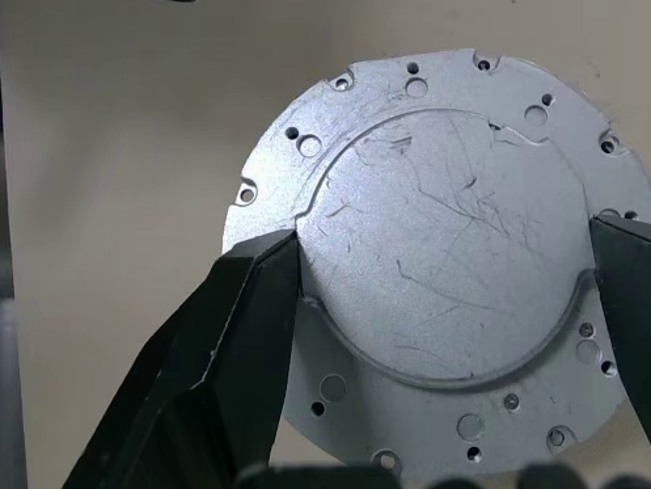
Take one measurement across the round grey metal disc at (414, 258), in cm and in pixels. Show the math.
Real size ≈ 7.2 cm
Endpoints: (227, 221), (596, 295)
Apparent size = sqrt((596 - 227)^2 + (295 - 221)^2) = 376 px
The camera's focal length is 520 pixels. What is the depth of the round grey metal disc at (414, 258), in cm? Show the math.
Depth = focal length * real size / apparent size = 520 * 7.2 / 376 = 10.0 cm
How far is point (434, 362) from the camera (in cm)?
9.1
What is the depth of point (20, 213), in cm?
15.5
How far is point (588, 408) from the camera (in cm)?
9.3
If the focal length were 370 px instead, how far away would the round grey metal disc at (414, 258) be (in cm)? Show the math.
Depth = focal length * real size / apparent size = 370 * 7.2 / 376 = 7.1 cm
